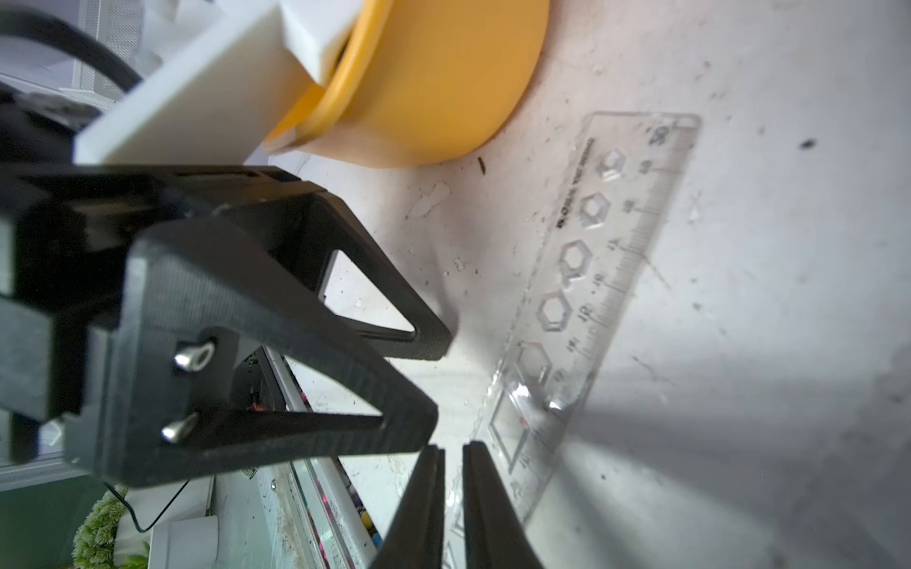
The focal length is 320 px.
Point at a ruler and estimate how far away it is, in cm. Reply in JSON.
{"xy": [631, 151], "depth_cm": 8.9}
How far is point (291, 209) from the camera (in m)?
0.120
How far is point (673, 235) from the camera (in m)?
0.080
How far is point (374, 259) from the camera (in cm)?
13.2
